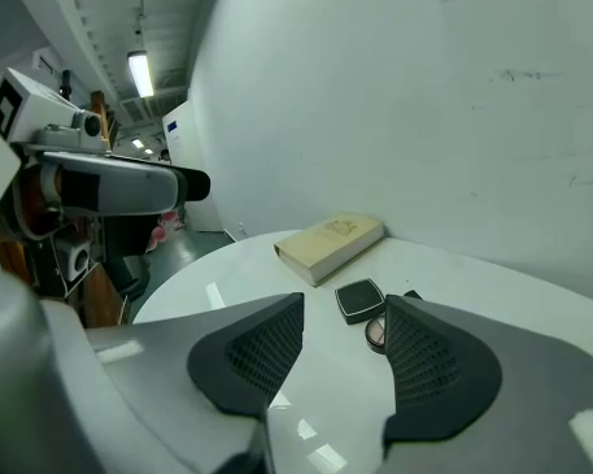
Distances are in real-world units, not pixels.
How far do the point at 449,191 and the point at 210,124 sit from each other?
6.245 feet

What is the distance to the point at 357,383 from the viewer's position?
194mm

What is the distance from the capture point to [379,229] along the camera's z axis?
0.424 metres

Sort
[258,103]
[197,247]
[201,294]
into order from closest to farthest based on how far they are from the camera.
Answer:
[201,294]
[258,103]
[197,247]

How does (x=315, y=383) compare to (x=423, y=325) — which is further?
(x=315, y=383)

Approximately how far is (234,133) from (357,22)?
3.291 ft

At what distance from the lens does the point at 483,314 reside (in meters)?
0.187

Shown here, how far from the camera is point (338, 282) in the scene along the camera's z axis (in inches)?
14.14

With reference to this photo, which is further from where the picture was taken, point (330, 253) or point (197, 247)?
point (197, 247)

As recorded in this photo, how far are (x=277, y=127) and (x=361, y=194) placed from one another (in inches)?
17.11

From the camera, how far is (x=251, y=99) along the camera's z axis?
2.502ft

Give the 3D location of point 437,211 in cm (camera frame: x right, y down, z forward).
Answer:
(26.6, -4.2, 30.8)

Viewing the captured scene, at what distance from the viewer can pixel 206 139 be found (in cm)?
191.3

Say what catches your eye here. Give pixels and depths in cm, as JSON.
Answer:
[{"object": "square compact", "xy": [358, 300], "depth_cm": 27.9}]

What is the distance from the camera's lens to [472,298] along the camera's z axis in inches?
8.52

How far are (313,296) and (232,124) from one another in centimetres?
113.5

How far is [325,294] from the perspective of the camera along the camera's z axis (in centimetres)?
34.2

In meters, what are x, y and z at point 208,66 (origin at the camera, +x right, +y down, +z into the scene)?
(-0.788, -1.292, 1.205)
